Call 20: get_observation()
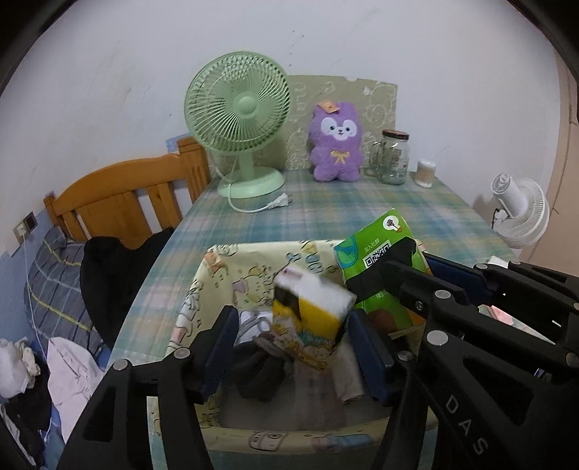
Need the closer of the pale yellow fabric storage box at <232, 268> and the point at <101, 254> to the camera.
pale yellow fabric storage box at <232, 268>
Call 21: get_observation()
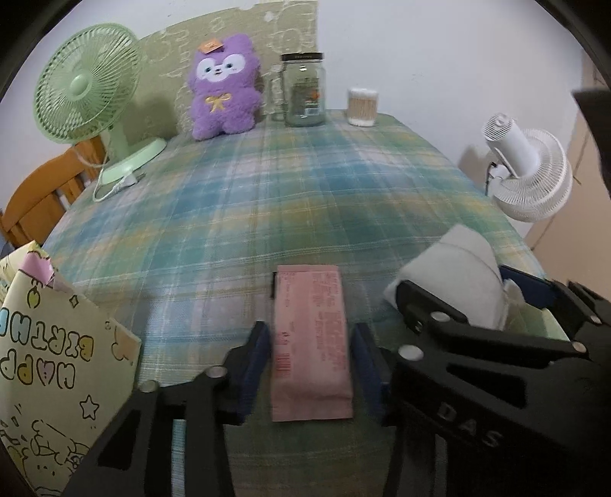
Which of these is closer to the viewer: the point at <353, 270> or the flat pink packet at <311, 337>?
flat pink packet at <311, 337>
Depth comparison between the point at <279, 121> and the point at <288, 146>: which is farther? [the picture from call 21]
point at <279, 121>
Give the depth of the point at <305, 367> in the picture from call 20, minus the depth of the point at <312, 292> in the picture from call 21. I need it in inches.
1.3
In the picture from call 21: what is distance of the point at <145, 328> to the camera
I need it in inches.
5.1
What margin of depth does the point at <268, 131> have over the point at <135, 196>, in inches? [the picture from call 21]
4.0
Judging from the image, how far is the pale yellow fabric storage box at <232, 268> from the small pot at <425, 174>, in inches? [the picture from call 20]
22.1
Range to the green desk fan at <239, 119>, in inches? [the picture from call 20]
13.5
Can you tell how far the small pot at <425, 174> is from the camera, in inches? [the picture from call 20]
19.6
